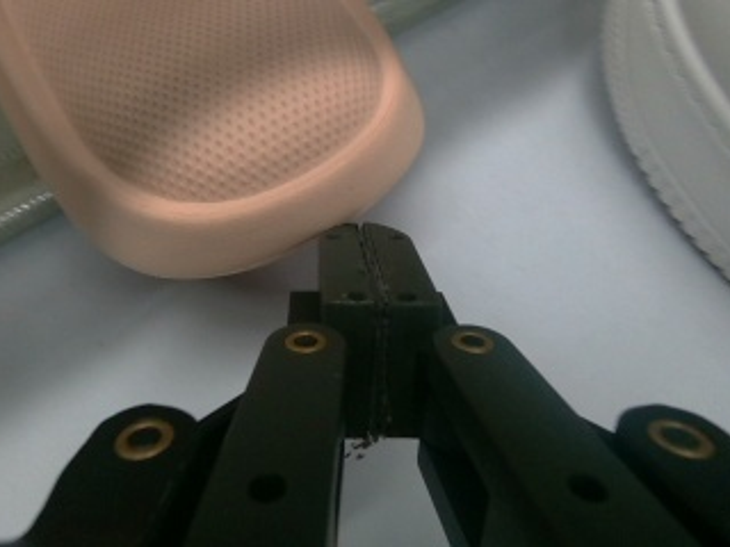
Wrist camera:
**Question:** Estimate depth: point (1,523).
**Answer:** It's about 105 millimeters away.

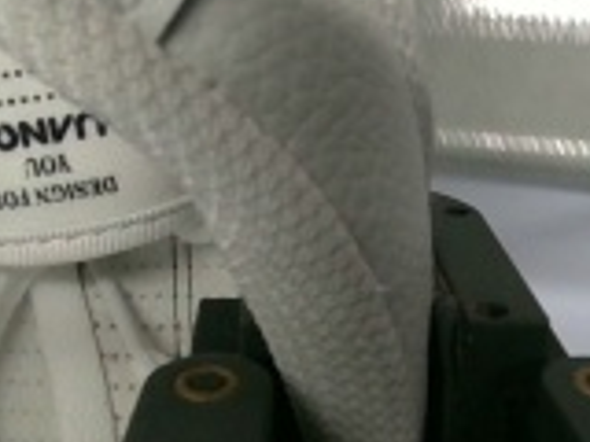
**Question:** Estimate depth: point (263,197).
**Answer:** It's about 69 millimeters away.

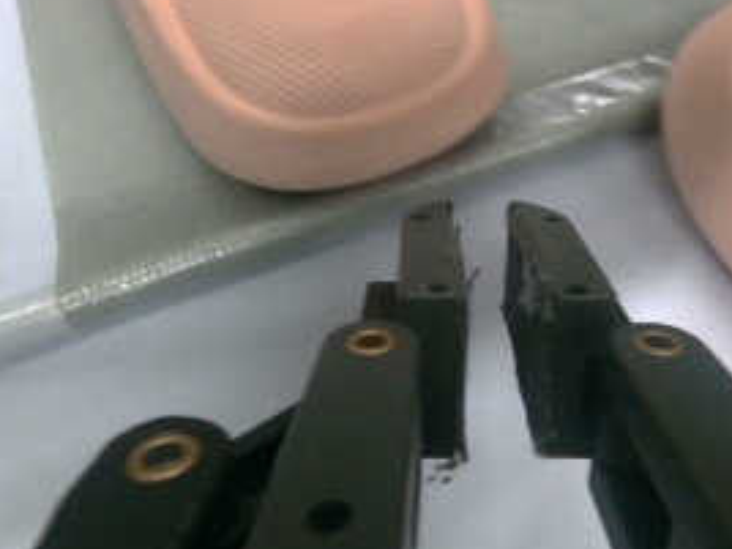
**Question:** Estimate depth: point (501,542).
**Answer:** It's about 122 millimeters away.

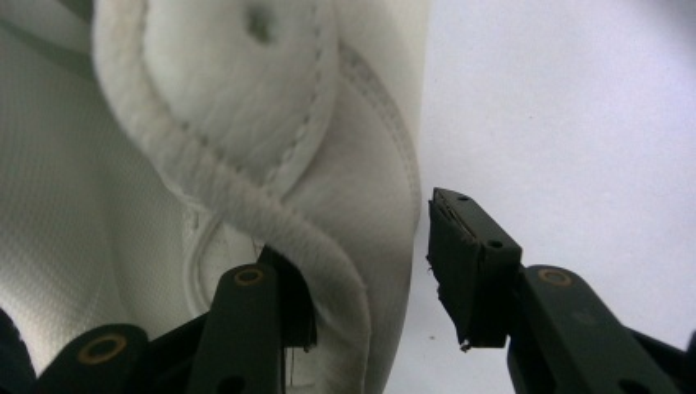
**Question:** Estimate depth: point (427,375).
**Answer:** It's about 164 millimeters away.

